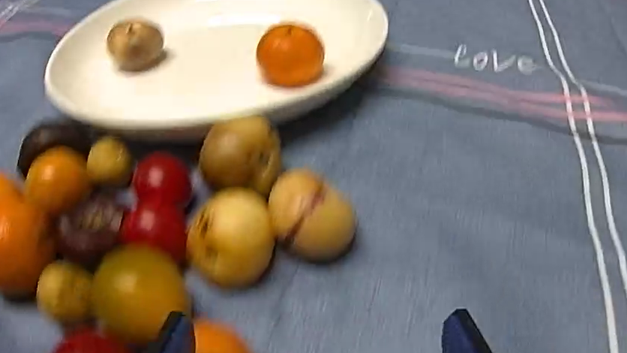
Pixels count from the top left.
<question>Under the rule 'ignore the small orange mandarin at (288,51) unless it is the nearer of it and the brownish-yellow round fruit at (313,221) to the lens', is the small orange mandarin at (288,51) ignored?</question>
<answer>yes</answer>
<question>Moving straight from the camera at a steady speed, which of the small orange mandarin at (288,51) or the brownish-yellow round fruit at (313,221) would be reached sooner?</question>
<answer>the brownish-yellow round fruit</answer>
